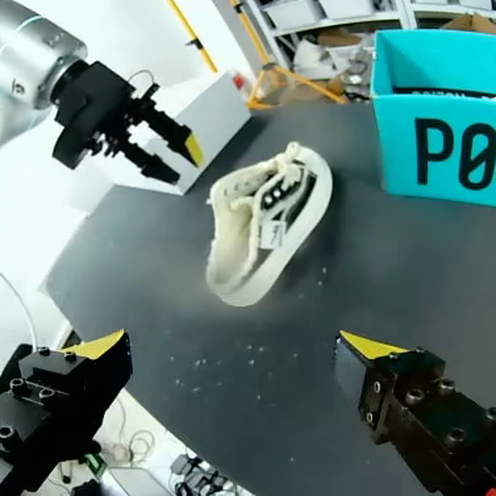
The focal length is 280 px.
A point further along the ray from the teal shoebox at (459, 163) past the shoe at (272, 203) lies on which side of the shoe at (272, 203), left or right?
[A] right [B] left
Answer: [B] left
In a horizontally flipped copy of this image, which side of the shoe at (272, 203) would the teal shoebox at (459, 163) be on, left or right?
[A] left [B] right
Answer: [A] left
